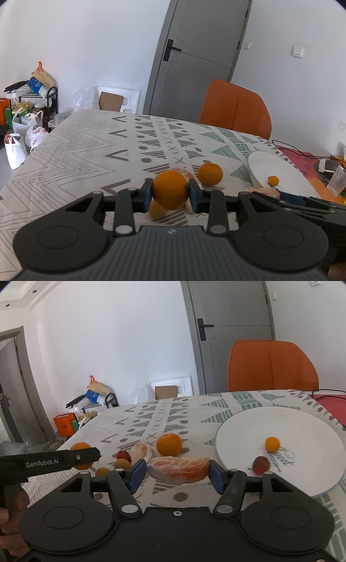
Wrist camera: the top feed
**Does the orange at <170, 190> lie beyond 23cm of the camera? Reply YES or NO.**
NO

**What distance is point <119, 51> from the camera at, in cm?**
131.0cm from the camera.

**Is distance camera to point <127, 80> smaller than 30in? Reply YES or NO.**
NO

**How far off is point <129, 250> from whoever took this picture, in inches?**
Around 1.8in.

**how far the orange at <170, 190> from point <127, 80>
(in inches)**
The distance is about 62.1in.

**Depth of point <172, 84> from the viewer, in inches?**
About 62.3in.

